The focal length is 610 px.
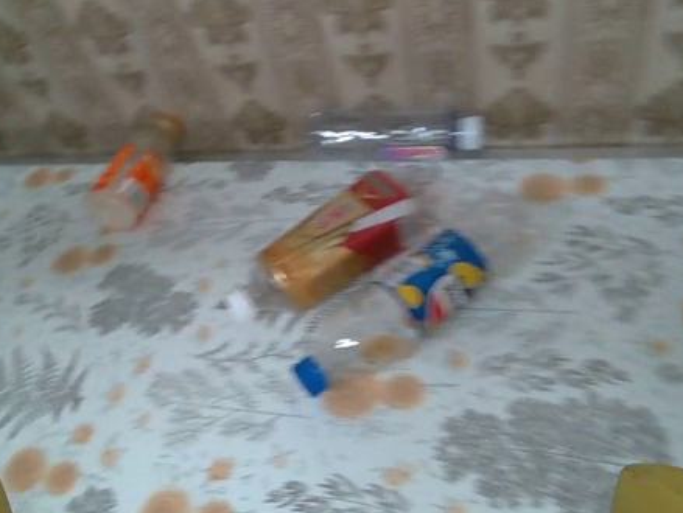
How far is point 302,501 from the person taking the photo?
44.3cm

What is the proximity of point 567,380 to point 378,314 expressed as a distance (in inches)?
6.25

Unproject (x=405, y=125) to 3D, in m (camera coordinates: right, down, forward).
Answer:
(0.064, -0.133, 0.625)

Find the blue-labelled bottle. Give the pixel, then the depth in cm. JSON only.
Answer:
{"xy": [408, 307], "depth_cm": 46.7}

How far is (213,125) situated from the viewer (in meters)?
0.719

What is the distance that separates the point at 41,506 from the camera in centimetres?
48.0

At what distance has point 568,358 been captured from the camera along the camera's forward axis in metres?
0.474

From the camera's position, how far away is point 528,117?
0.620m

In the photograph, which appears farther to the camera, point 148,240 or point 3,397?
point 148,240

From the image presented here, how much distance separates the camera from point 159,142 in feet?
2.290

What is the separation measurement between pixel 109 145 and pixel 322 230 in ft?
1.362

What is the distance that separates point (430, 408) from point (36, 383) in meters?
0.371

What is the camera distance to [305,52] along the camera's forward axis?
2.013 feet

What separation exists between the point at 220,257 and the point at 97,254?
15.2cm

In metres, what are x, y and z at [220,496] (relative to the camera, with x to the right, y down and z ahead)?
(-0.093, 0.184, 0.456)

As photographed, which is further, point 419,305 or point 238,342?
point 238,342

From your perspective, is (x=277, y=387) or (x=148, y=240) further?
(x=148, y=240)

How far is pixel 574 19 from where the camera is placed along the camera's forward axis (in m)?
0.532
